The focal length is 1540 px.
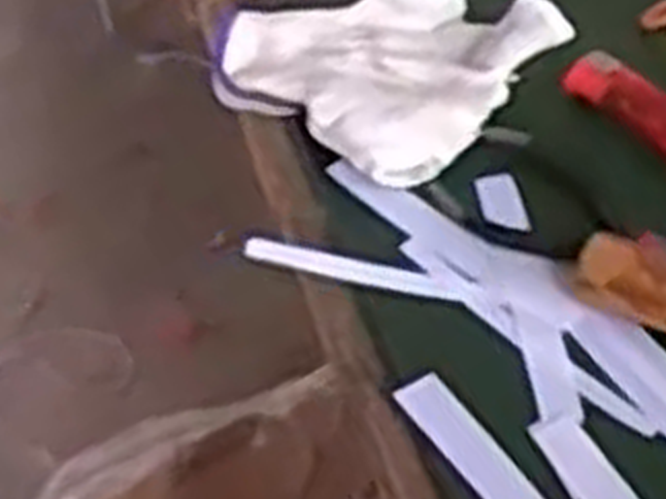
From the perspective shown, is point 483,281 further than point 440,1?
No

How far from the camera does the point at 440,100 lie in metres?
0.56

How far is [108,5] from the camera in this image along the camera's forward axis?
78.42 inches

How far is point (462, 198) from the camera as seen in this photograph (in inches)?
22.35

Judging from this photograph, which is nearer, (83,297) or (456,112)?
(456,112)

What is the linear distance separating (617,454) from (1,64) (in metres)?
1.56

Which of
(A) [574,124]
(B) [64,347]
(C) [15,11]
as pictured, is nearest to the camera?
(A) [574,124]

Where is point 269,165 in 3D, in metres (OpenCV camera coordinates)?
(-0.023, -0.031, 0.585)

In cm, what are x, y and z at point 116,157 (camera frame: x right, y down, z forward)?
(-24.2, -10.4, 179.3)

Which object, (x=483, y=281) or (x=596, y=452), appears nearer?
(x=596, y=452)

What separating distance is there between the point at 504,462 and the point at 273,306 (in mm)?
1156

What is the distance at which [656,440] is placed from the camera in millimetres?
476

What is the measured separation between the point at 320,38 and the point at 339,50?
1.0cm

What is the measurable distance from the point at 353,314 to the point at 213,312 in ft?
3.69

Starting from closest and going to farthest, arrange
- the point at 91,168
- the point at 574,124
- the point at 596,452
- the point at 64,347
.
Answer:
the point at 596,452 → the point at 574,124 → the point at 64,347 → the point at 91,168

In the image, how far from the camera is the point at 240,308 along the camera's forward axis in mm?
1636

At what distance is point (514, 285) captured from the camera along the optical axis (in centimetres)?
52.1

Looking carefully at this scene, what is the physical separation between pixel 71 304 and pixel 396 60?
3.709 ft

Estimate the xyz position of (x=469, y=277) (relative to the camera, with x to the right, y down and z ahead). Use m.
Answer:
(0.046, 0.010, 0.528)

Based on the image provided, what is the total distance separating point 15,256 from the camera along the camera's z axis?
1720 mm

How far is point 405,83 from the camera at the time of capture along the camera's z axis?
22.37 inches

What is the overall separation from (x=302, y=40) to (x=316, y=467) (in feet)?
2.08

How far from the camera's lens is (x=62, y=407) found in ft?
5.21
